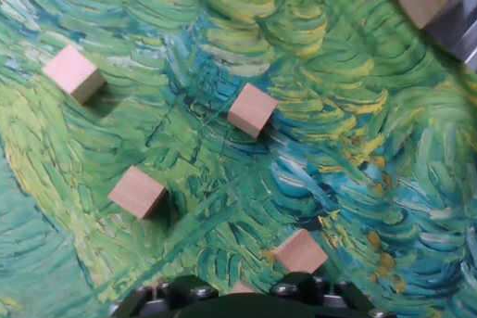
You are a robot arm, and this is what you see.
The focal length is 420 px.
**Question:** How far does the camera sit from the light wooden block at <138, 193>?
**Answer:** 31.3 cm

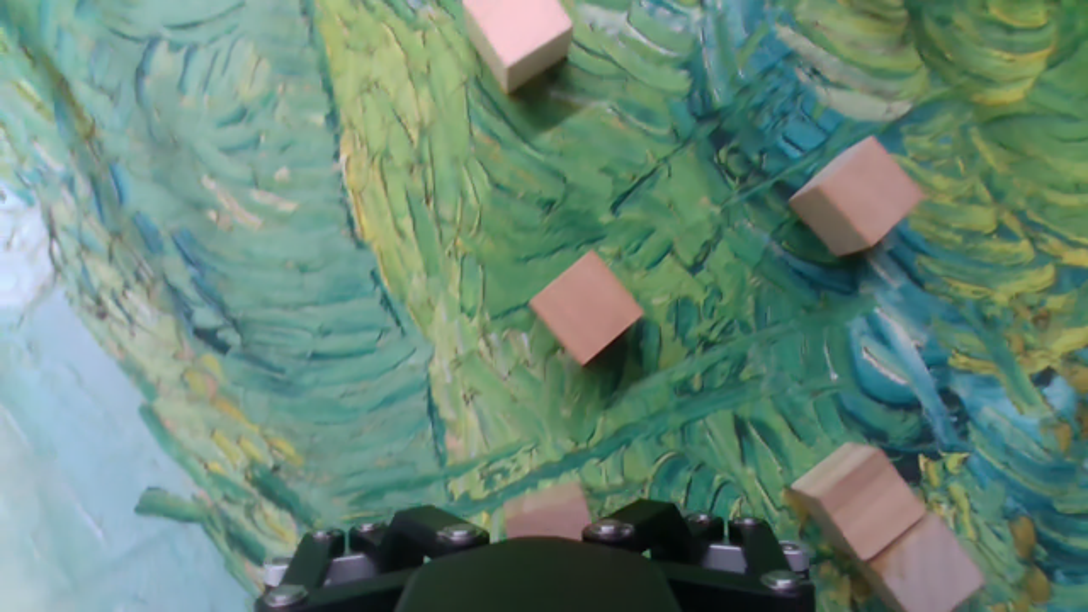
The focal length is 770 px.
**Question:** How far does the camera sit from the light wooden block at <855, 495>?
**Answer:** 27.8 cm

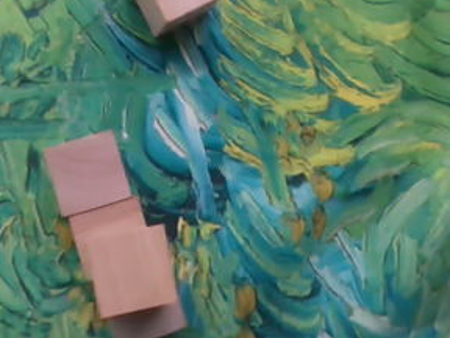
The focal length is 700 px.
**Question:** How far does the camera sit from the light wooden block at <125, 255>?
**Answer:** 27.0 cm

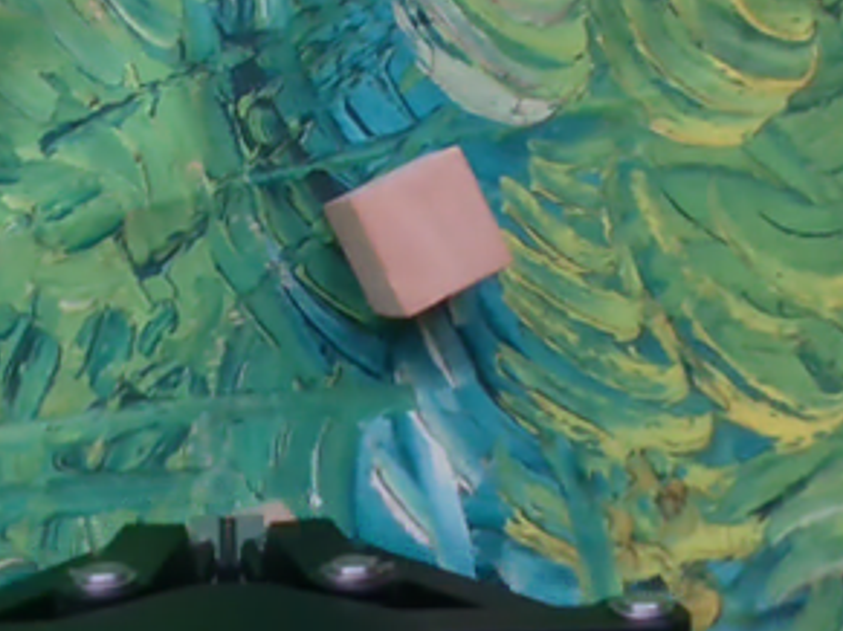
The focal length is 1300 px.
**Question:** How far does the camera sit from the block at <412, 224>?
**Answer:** 29.9 cm

